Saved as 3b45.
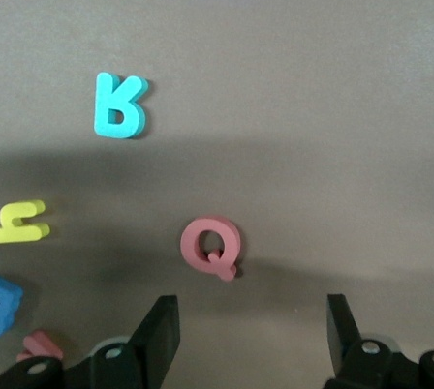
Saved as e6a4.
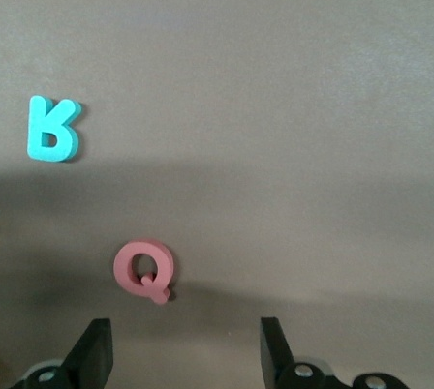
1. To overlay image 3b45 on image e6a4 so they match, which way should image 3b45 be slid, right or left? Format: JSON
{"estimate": "left"}
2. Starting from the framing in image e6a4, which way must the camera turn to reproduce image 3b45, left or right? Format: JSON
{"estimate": "left"}
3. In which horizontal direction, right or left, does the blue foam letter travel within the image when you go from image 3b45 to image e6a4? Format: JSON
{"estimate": "left"}
